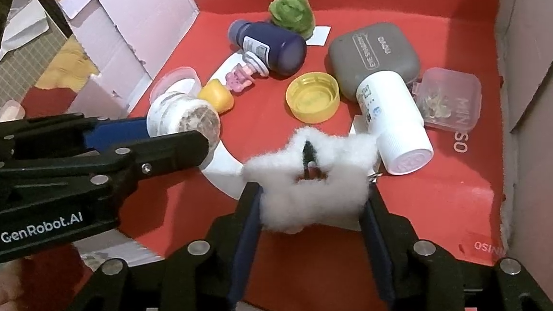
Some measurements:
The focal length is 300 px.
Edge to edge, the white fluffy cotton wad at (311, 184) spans 4.8 centimeters.
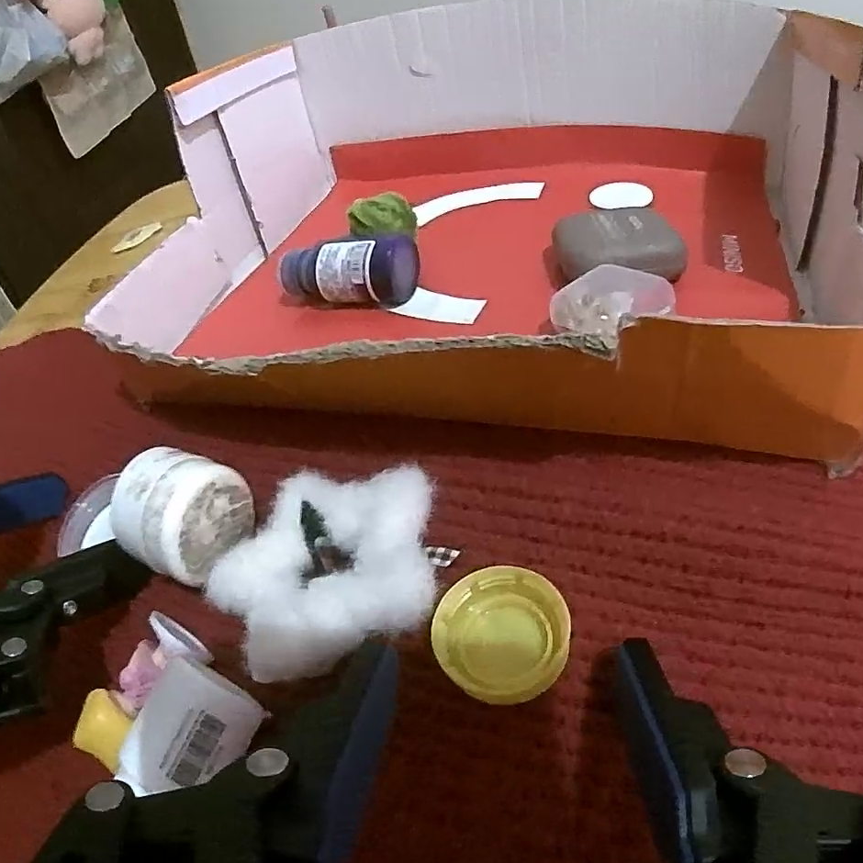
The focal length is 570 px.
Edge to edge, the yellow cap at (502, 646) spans 3.1 centimeters.
